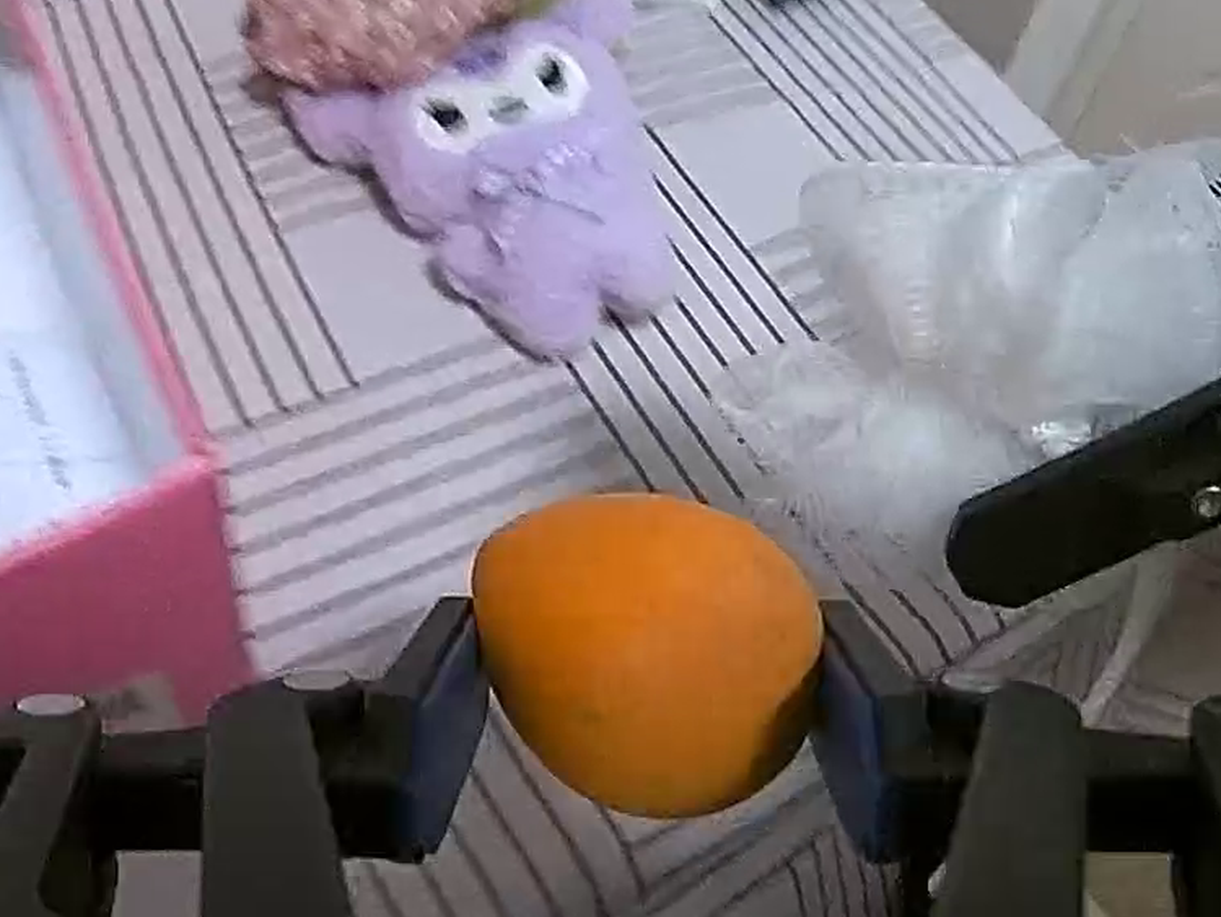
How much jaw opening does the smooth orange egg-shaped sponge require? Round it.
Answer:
4 cm.
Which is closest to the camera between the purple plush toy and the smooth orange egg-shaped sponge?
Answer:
The smooth orange egg-shaped sponge.
